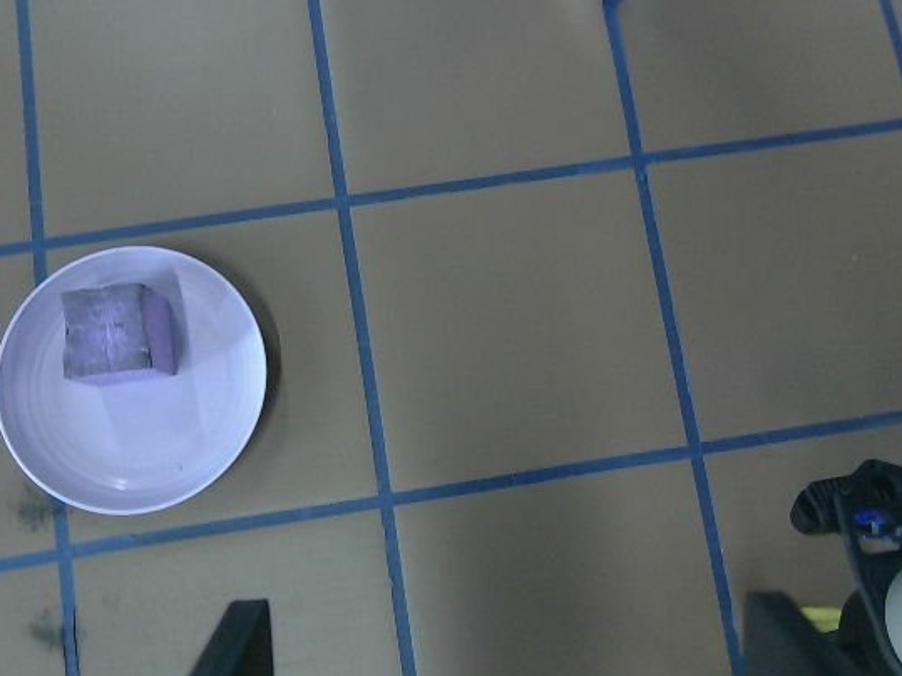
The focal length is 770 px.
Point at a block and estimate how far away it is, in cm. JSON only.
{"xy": [119, 325], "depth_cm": 53.8}
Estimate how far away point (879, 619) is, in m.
0.388
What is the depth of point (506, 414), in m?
0.598
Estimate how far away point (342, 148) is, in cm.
62.8
